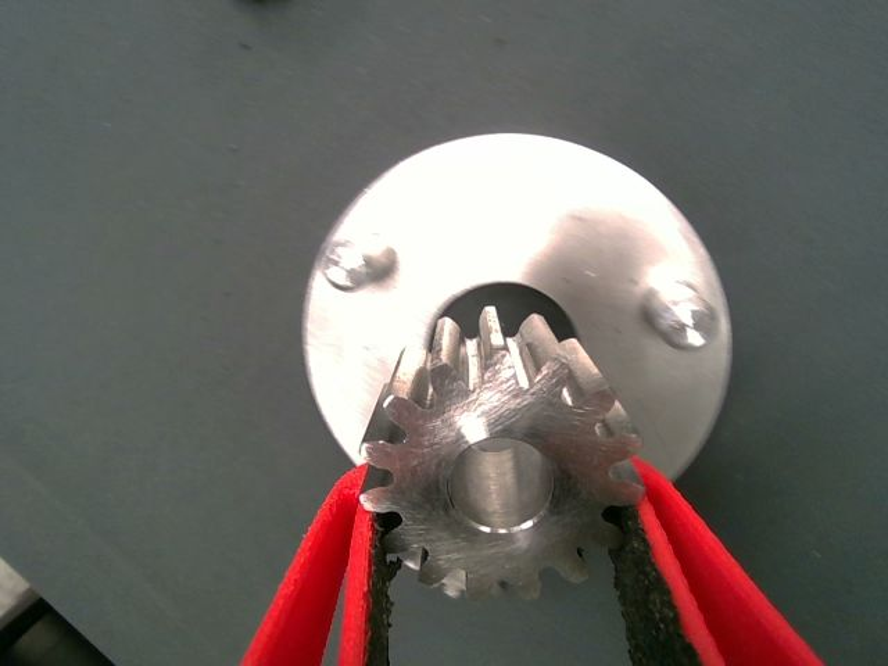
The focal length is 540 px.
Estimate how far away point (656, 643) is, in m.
0.067
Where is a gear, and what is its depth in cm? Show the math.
Pixel: (547, 440)
Opposite edges: (381, 398), (602, 509)
Apparent size = √((602 − 381)² + (509 − 398)²) = 247 px
Physical size ≈ 3.5 cm
Distance from the camera = focal length × physical size ÷ apparent size = 540 × 3.5 ÷ 247 = 7.7 cm
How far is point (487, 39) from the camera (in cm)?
15.6
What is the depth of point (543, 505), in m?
0.076
